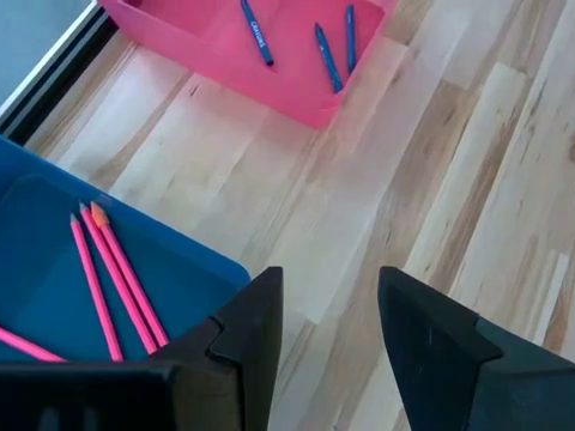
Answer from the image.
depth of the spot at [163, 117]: 38.1 centimeters.
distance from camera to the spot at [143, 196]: 35.9 centimeters.
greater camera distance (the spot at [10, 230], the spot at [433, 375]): The spot at [10, 230].
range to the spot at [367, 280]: 33.6 centimeters.
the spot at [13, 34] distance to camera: 130.5 centimeters.
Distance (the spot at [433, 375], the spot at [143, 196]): 33.0 centimeters.
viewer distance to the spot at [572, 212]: 35.3 centimeters.
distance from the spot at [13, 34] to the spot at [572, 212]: 161.9 centimeters.
